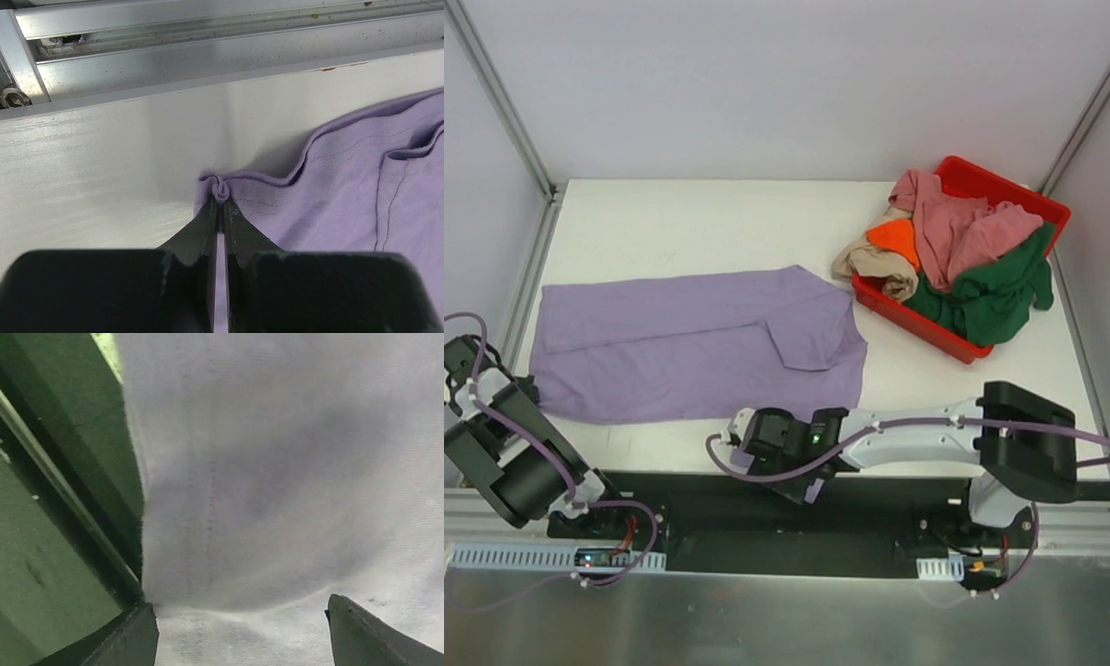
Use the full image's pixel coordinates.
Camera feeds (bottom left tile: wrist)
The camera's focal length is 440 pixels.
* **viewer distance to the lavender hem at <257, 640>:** 167 mm
